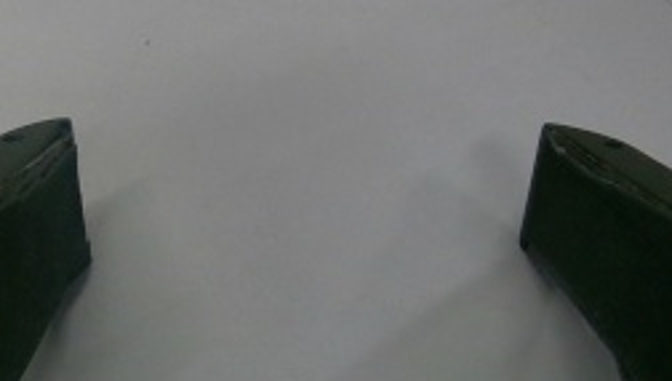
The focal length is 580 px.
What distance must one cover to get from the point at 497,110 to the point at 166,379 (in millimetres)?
85

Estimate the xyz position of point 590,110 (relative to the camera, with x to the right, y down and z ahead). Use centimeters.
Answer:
(5.4, -1.7, 13.0)

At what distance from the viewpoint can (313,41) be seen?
0.432ft

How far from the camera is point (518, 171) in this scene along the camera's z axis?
11.8 cm

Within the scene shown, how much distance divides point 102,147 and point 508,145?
8.1 cm

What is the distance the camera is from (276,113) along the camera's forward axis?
119mm

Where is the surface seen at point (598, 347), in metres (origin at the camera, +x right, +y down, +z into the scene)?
(0.042, 0.026, 0.101)

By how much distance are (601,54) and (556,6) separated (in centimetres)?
1.7

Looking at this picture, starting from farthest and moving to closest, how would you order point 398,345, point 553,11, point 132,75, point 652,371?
point 553,11, point 132,75, point 398,345, point 652,371

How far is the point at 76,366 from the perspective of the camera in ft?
0.287

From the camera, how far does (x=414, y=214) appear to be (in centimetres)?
11.0

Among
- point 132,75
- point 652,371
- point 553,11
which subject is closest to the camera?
point 652,371

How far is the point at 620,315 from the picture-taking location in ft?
0.260

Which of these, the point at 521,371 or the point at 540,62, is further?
the point at 540,62

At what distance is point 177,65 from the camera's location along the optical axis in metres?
0.124

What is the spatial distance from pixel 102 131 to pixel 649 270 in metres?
0.095

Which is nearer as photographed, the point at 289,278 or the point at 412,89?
the point at 289,278

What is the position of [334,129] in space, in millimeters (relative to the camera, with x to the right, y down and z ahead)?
(-1, -13, 119)

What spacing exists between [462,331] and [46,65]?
10.0 centimetres

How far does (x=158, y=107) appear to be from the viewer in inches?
4.59

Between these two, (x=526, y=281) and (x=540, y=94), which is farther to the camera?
(x=540, y=94)

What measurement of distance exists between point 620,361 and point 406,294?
0.033 metres

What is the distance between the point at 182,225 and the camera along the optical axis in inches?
4.06
